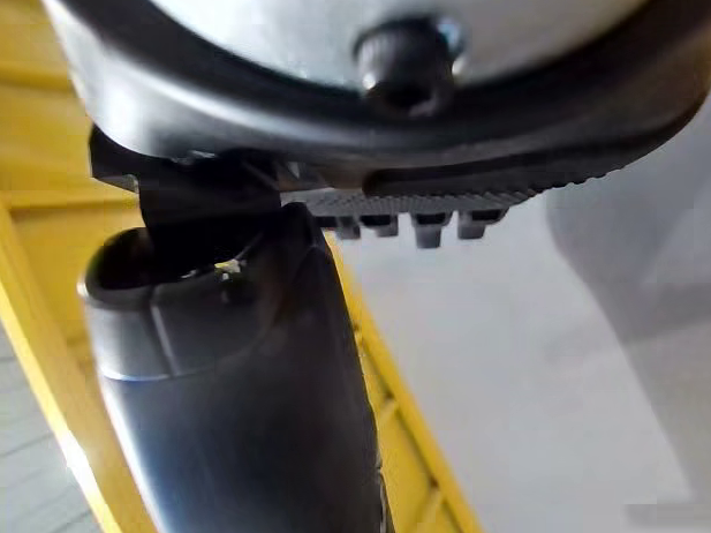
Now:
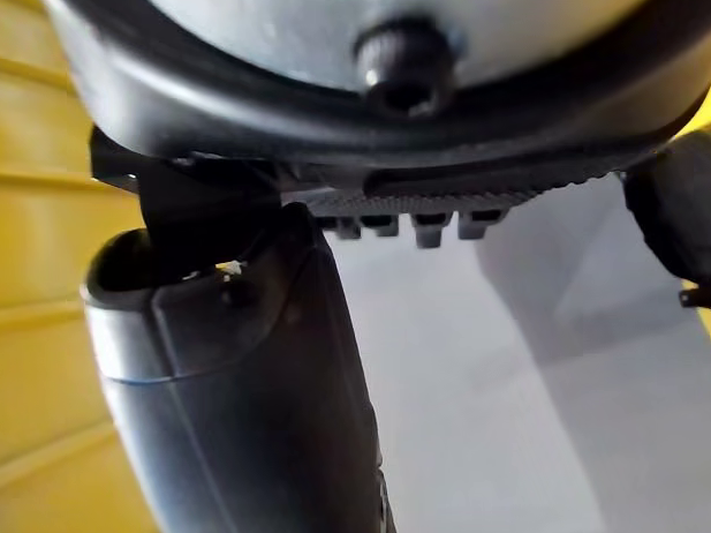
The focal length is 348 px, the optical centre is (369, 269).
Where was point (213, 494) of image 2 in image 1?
moved
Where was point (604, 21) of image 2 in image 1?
on the gripper
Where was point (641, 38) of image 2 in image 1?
on the gripper
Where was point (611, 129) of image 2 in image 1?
on the gripper
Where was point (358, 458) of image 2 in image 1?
on the gripper
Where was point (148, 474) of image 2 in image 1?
on the gripper
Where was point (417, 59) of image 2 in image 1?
on the gripper
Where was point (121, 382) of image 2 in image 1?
on the gripper
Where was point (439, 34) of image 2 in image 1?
on the gripper
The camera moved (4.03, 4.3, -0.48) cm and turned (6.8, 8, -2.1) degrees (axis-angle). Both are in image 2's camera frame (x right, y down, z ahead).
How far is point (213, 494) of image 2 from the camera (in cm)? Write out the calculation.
Match in image 1: it moved, so can't triangulate
Estimated depth ≈ 6.9 cm
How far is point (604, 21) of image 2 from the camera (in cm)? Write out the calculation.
Match in image 1: it moves with the camera, so can't triangulate
Estimated depth ≈ 4.7 cm
